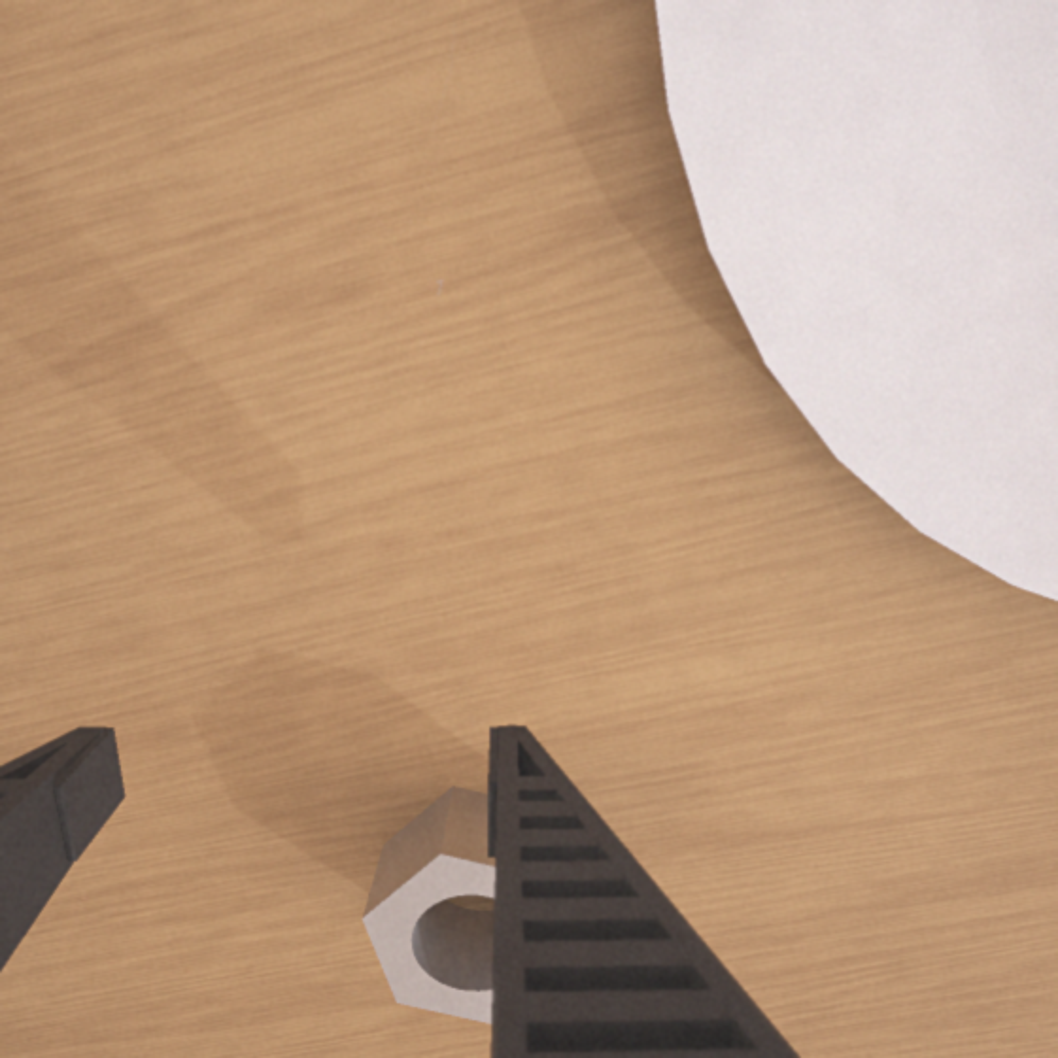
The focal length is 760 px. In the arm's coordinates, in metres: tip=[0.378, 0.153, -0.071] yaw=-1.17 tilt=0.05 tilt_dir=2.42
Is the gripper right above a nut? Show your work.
Nut: at (448, 930)
Spot straight below the gripper: (343, 685)
Error right in the picture: about 0.021 m
Error up in the picture: about -0.055 m
Picture right, in the arm's axes = (cos(yaw), sin(yaw)) = (cos(-1.17), sin(-1.17)) = (0.390, -0.921)
Picture up, in the arm's axes = (-sin(yaw), cos(yaw)) = (0.921, 0.390)
Move = error right * picture right + error up * picture up = 0.021 * (0.390, -0.921) + (-0.055) * (0.921, 0.390) = (-0.042, -0.041) m
New position = tip + move = (0.378, 0.153) + (-0.042, -0.041) = (0.336, 0.112) m
Length of the move = sqrt((-0.042)^2 + (-0.041)^2) = 0.059 m
Lined up (within 0.02 m)? 0.059 >= 0.02, so no
